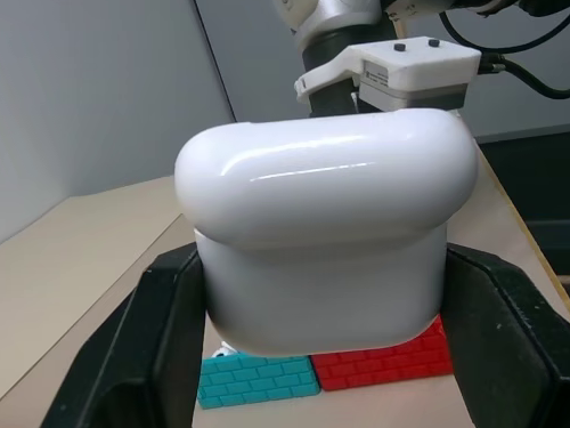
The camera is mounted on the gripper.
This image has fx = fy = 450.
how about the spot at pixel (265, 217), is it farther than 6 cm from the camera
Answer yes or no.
Yes

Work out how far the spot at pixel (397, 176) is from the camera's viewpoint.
7.2 cm

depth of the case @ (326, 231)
7.5 cm

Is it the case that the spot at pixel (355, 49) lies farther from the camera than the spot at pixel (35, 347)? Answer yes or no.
No

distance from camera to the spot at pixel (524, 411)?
6.4 cm

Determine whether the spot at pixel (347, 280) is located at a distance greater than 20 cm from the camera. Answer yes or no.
No

